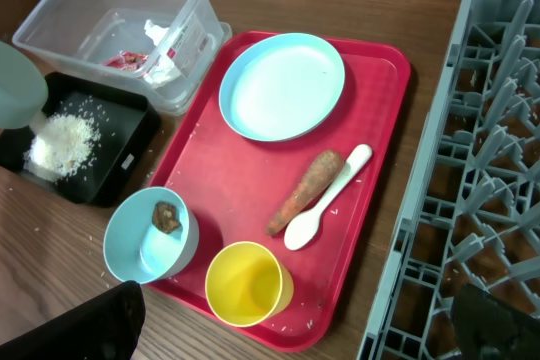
### From the wrist cam's point of view, where is the pale blue plate located at (284, 79) relative to the gripper's aim, horizontally and vertically? Answer in inches. Format: JSON Positive means right and down.
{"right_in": -0.9, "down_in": -0.2}

### How far away is the carrot located at (324, 169) from the hand's fingertips? Answer in inches. Format: JSON
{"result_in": 11.4}

